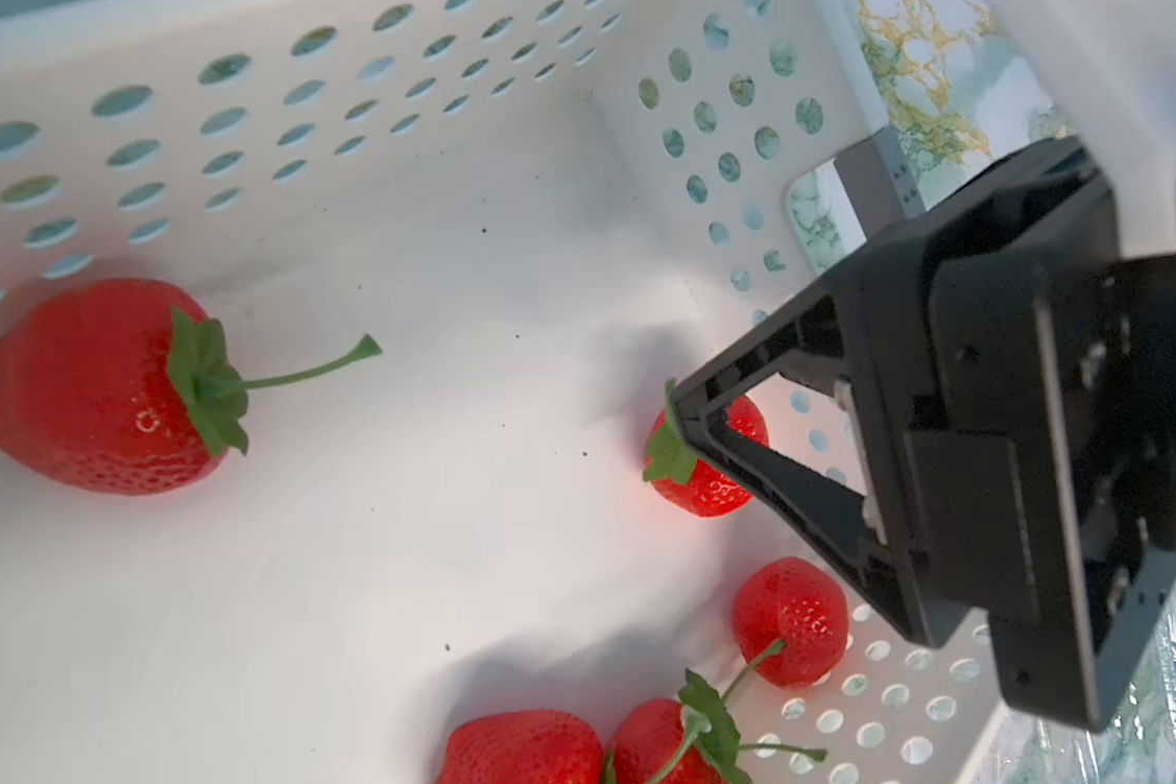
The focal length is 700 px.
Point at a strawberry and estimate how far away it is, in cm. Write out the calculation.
Pixel: (113, 385)
Endpoints: (147, 493), (196, 303)
Apparent span = √((196 - 147)² + (493 - 303)²) = 196 px
Real span ≈ 3.7 cm
Depth = focal length × real span / apparent span = 700 × 3.7 / 196 = 13.2 cm
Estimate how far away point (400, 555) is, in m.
0.184
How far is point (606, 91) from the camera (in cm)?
22.1
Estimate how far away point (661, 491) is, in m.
0.227
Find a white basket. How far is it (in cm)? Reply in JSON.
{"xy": [44, 737], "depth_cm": 14.2}
